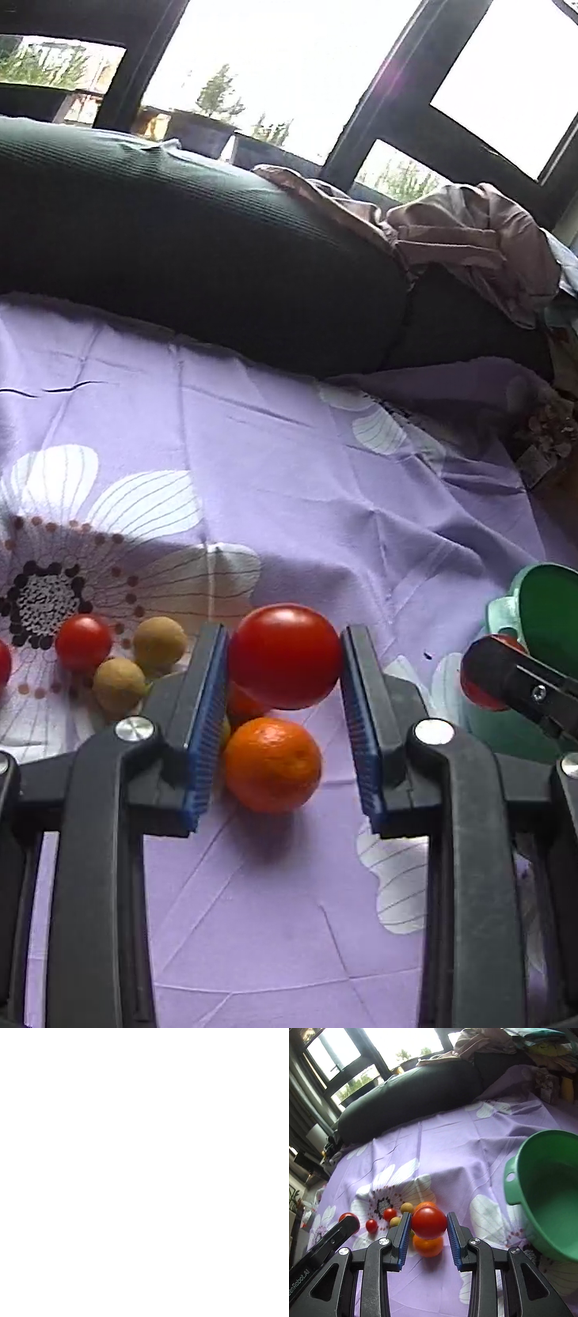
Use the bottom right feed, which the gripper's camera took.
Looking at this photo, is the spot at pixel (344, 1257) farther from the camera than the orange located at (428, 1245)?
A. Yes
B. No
B.
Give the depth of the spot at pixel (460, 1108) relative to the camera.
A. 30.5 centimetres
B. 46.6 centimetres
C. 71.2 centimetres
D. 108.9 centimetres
B.
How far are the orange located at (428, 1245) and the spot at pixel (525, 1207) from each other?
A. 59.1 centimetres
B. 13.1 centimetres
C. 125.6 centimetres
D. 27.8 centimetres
B.
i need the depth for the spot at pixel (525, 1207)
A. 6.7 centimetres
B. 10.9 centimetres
B.
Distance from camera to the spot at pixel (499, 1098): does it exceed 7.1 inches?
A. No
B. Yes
B.
